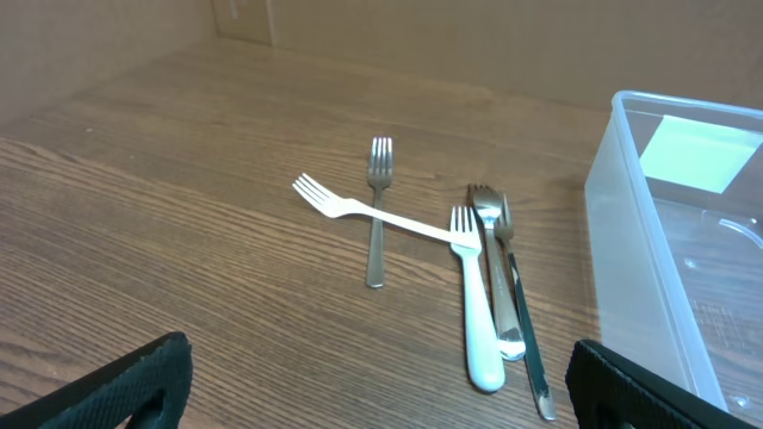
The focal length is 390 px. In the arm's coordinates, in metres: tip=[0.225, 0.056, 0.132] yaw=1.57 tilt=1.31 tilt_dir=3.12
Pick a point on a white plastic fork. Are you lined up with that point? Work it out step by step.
White plastic fork: at (335, 206)
Spot straight below the gripper: below the picture
Gap right in the picture ~ -0.031 m
Gap up in the picture ~ 0.219 m
Picture right, in the arm's axes = (cos(yaw), sin(yaw)) = (cos(1.57), sin(1.57)) = (0.001, 1.000)
Picture up, in the arm's axes = (-sin(yaw), cos(yaw)) = (-1.000, 0.001)
Move = gap right * picture right + gap up * picture up = -0.031 * (0.001, 1.000) + 0.219 * (-1.000, 0.001) = (-0.219, -0.031) m
Goal = tip + move = (0.225, 0.056) + (-0.219, -0.031) = (0.006, 0.025) m
Distance to move = sqrt((-0.219)**2 + (-0.031)**2) = 0.221 m
Lined up (within 0.02 m)? 0.221 >= 0.02, so no
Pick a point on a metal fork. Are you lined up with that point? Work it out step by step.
Metal fork: at (485, 200)
Spot straight below the gripper: below the picture
Gap right in the picture ~ 0.107 m
Gap up in the picture ~ 0.231 m
Picture right, in the arm's axes = (cos(yaw), sin(yaw)) = (cos(1.57), sin(1.57)) = (0.001, 1.000)
Picture up, in the arm's axes = (-sin(yaw), cos(yaw)) = (-1.000, 0.001)
Move = gap right * picture right + gap up * picture up = 0.107 * (0.001, 1.000) + 0.231 * (-1.000, 0.001) = (-0.231, 0.107) m
Goal = tip + move = (0.225, 0.056) + (-0.231, 0.107) = (-0.006, 0.163) m
Distance to move = sqrt((-0.231)**2 + 0.107**2) = 0.255 m
Lined up (within 0.02 m)? 0.255 >= 0.02, so no
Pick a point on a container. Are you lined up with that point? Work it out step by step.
Container: at (674, 185)
Spot straight below the gripper: below the picture
Gap right in the picture ~ 0.295 m
Gap up in the picture ~ 0.252 m
Picture right, in the arm's axes = (cos(yaw), sin(yaw)) = (cos(1.57), sin(1.57)) = (0.001, 1.000)
Picture up, in the arm's axes = (-sin(yaw), cos(yaw)) = (-1.000, 0.001)
Move = gap right * picture right + gap up * picture up = 0.295 * (0.001, 1.000) + 0.252 * (-1.000, 0.001) = (-0.252, 0.295) m
Goal = tip + move = (0.225, 0.056) + (-0.252, 0.295) = (-0.027, 0.351) m
Distance to move = sqrt((-0.252)**2 + 0.295**2) = 0.388 m
Lined up (within 0.02 m)? 0.388 >= 0.02, so no
